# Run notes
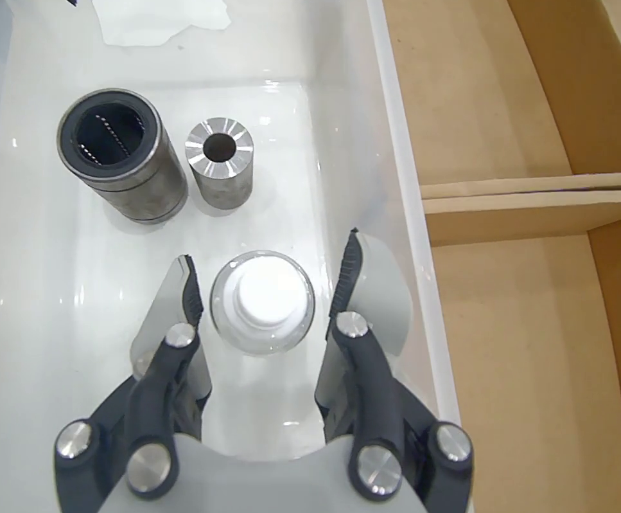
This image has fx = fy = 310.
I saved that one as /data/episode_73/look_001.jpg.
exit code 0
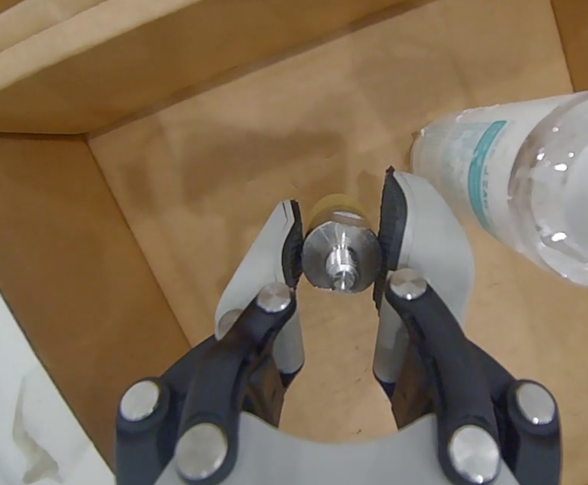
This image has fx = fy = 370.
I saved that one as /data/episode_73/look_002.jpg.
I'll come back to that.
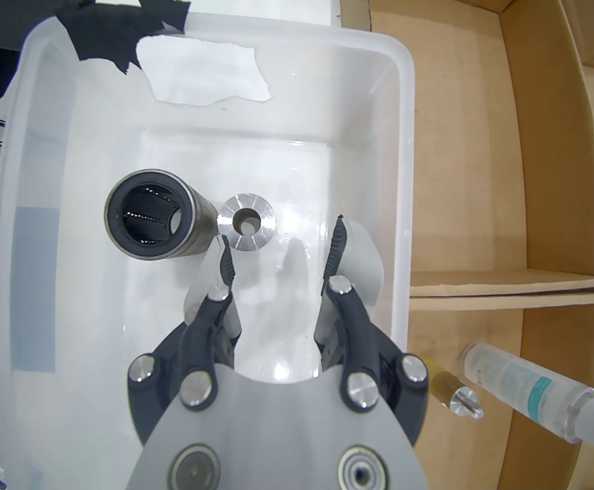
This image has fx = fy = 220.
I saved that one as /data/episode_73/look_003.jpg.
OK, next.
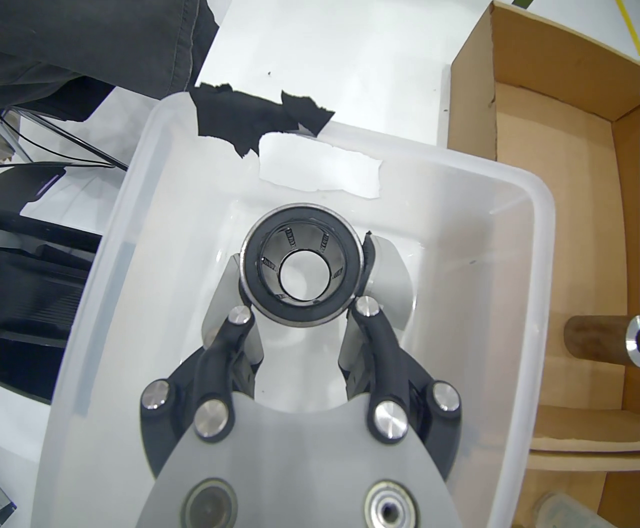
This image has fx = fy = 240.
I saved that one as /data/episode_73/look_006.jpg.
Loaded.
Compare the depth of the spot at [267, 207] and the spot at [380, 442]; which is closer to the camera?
The spot at [380, 442]
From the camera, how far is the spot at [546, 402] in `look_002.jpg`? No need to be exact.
~7cm
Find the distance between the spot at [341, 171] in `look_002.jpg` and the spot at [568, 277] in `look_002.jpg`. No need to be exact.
~10cm
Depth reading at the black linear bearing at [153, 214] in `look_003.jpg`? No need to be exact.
~16cm
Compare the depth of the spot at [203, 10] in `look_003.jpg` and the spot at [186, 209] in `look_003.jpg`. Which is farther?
The spot at [203, 10] in `look_003.jpg`
